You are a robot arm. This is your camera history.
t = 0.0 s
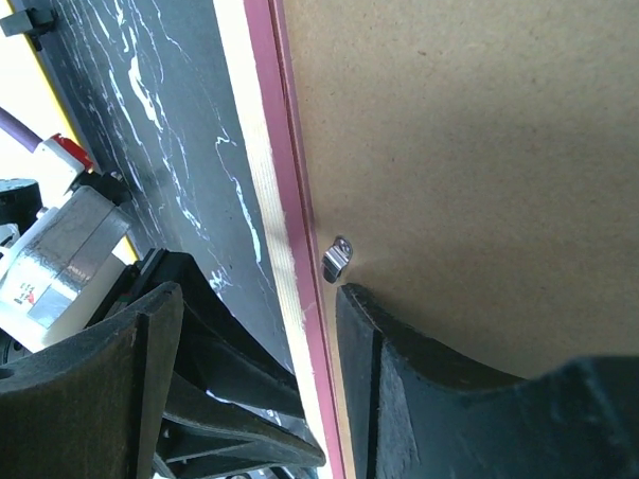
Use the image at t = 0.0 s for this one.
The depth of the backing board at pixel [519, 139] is 7.9 cm.
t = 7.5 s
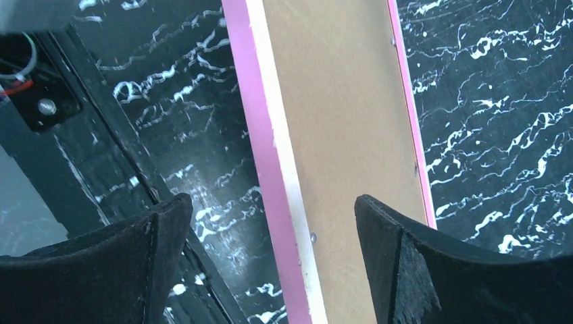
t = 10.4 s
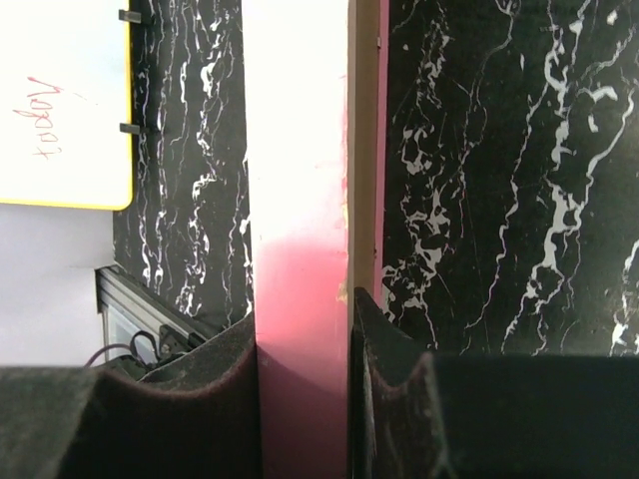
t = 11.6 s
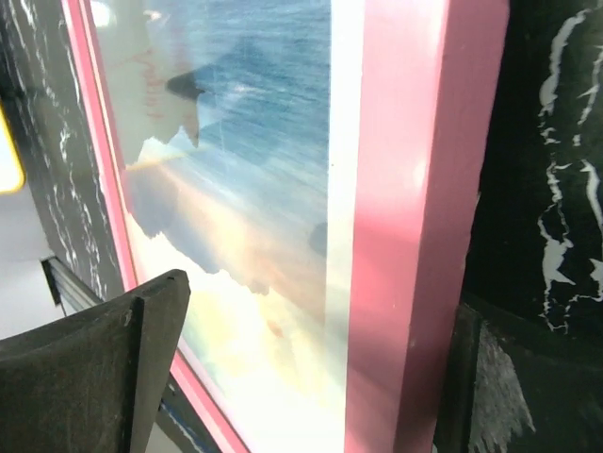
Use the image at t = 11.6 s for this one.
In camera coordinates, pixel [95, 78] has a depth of 31.7 cm.
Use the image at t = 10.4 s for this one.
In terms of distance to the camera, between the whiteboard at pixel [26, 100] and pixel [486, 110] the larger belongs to the whiteboard at pixel [26, 100].
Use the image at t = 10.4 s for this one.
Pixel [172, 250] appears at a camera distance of 68.1 cm.
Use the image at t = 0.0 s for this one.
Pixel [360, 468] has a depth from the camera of 11.0 cm.
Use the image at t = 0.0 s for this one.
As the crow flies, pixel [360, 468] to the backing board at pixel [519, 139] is 8.1 cm.
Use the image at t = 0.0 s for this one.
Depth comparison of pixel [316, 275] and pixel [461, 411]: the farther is pixel [316, 275].
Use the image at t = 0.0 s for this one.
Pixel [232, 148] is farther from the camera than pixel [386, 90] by 10.0 cm.
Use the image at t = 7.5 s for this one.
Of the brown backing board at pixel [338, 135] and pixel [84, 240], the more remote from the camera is the brown backing board at pixel [338, 135].
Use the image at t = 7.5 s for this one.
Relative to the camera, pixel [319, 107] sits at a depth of 23.5 cm.
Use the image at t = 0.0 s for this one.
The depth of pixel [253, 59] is 11.7 cm.
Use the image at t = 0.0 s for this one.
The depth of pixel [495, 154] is 8.4 cm.
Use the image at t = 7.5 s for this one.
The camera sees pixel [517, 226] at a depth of 47.2 cm.
